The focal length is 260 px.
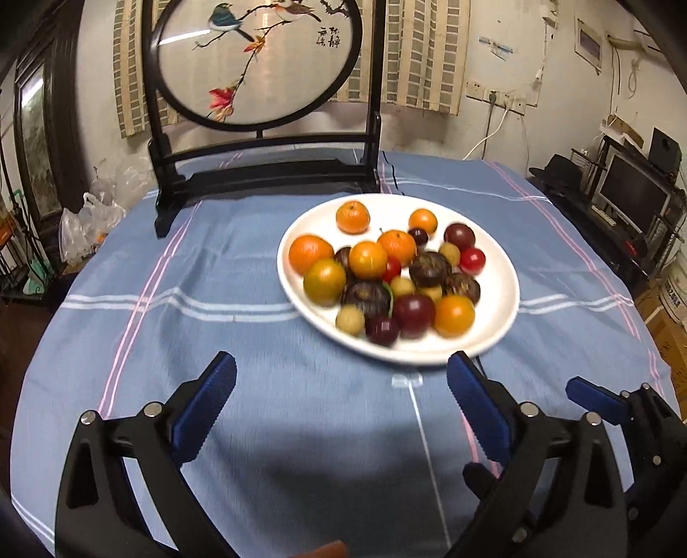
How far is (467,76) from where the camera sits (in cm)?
75.9

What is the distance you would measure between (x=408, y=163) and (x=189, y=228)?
46.3 centimetres

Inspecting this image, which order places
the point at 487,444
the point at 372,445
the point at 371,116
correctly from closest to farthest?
the point at 487,444 < the point at 372,445 < the point at 371,116

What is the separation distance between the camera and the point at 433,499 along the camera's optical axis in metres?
0.13

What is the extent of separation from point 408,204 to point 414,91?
676 mm

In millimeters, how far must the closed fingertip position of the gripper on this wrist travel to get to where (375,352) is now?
53

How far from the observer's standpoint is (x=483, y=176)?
0.54 meters

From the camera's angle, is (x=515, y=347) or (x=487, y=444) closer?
(x=487, y=444)

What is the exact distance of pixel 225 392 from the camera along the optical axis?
0.316 feet

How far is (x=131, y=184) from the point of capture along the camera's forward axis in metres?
0.76

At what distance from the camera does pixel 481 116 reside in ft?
2.87

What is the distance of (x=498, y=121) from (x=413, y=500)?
1333 millimetres

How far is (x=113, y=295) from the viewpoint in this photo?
9.38 inches

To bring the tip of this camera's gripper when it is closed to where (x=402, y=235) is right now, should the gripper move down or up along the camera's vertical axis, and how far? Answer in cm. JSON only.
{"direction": "up", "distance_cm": 8.3}

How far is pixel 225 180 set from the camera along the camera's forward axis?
1.211 feet

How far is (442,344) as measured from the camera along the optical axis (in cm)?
21.2

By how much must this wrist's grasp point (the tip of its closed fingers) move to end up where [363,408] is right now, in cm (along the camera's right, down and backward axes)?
(1.7, 6.0, -4.9)

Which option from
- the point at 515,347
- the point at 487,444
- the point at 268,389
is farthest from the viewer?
the point at 515,347

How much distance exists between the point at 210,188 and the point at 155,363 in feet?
0.98

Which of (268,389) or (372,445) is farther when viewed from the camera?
(268,389)

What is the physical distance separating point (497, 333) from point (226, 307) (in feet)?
0.82

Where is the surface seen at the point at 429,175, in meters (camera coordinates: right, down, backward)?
(0.185, -0.223, -0.501)

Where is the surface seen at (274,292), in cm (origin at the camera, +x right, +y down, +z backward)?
(-6.7, 1.1, -26.3)

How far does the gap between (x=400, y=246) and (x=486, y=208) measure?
0.885 ft

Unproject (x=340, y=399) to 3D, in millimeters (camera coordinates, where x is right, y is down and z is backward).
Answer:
(0, 89, -185)

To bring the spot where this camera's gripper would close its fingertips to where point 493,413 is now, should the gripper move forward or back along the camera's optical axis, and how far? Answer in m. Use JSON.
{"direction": "back", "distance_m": 0.063}
